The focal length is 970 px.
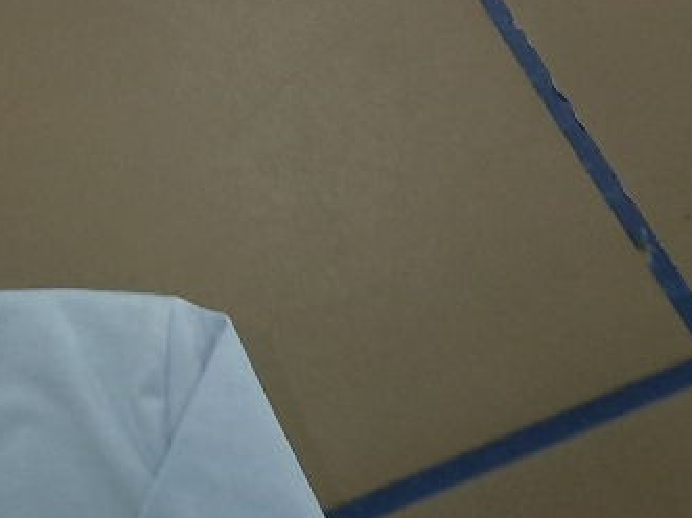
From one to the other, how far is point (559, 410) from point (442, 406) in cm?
4.4

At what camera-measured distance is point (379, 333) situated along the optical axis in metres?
0.40

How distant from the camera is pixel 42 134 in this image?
433 millimetres

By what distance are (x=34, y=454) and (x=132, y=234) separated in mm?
101

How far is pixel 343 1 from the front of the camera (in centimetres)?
46.6

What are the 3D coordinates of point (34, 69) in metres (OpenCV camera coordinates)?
(-0.149, -0.091, 0.448)

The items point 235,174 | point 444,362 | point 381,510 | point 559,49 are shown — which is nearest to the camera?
point 381,510

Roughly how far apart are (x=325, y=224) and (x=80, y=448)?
0.14 meters

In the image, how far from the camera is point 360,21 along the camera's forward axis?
0.46m

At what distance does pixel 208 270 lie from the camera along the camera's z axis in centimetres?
40.6

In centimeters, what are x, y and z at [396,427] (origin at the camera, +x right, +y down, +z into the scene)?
(1.9, 6.5, 37.9)

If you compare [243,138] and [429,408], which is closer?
[429,408]

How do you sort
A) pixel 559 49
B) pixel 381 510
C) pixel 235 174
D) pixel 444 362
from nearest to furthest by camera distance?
pixel 381 510 → pixel 444 362 → pixel 235 174 → pixel 559 49

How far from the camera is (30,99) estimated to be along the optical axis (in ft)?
1.45

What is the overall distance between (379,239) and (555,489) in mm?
121

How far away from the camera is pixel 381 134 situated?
1.425 feet

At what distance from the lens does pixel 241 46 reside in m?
0.45

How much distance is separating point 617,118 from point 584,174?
0.03 m

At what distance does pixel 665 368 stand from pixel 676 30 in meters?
0.16

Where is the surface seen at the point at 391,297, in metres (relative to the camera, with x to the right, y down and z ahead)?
(0.018, 0.016, 0.402)

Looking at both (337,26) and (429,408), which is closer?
(429,408)

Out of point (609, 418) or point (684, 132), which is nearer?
point (609, 418)

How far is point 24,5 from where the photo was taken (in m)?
0.46
